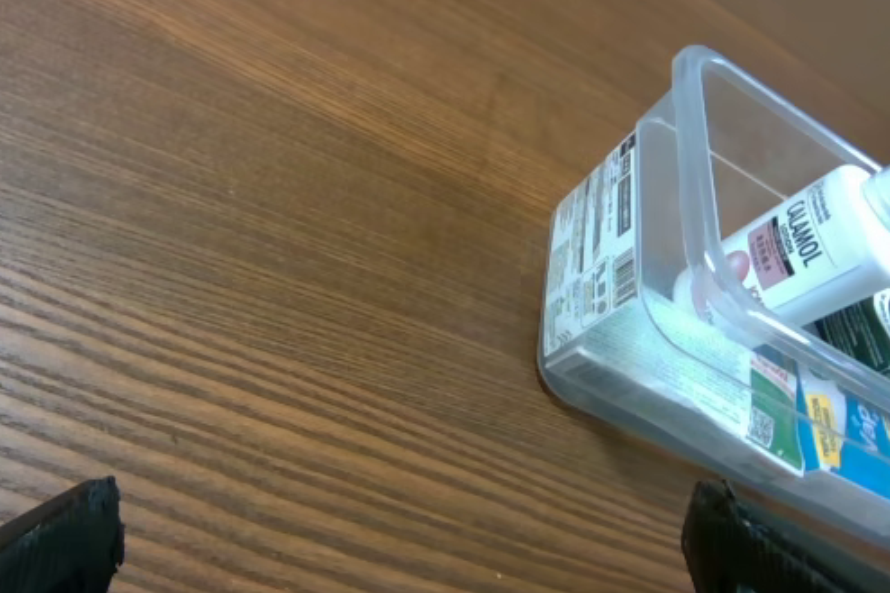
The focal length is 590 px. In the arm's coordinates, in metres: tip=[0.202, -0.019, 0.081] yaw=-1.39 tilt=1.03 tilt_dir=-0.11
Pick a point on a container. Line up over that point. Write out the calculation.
Container: at (707, 388)
Going straight down, the gripper lands at: (263, 560)
Error right in the picture ~ 0.162 m
Error up in the picture ~ 0.068 m
Picture right, in the arm's axes = (cos(yaw), sin(yaw)) = (cos(-1.39), sin(-1.39)) = (0.180, -0.984)
Picture up, in the arm's axes = (-sin(yaw), cos(yaw)) = (0.984, 0.180)
Move = error right * picture right + error up * picture up = 0.162 * (0.180, -0.984) + 0.068 * (0.984, 0.180) = (0.096, -0.147) m
Target = tip + move = (0.202, -0.019) + (0.096, -0.147) = (0.298, -0.166) m
Distance to move = sqrt(0.096**2 + (-0.147)**2) = 0.176 m
Lined up to begin with (within 0.02 m)? 0.176 >= 0.02, so no
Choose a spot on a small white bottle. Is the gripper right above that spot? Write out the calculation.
Small white bottle: at (824, 249)
Going straight down, the gripper lands at: (263, 560)
Error right in the picture ~ 0.191 m
Error up in the picture ~ 0.116 m
Picture right, in the arm's axes = (cos(yaw), sin(yaw)) = (cos(-1.39), sin(-1.39)) = (0.180, -0.984)
Picture up, in the arm's axes = (-sin(yaw), cos(yaw)) = (0.984, 0.180)
Move = error right * picture right + error up * picture up = 0.191 * (0.180, -0.984) + 0.116 * (0.984, 0.180) = (0.149, -0.167) m
Target = tip + move = (0.202, -0.019) + (0.149, -0.167) = (0.351, -0.186) m
Distance to move = sqrt(0.149**2 + (-0.167)**2) = 0.224 m
Lined up (within 0.02 m)? 0.224 >= 0.02, so no
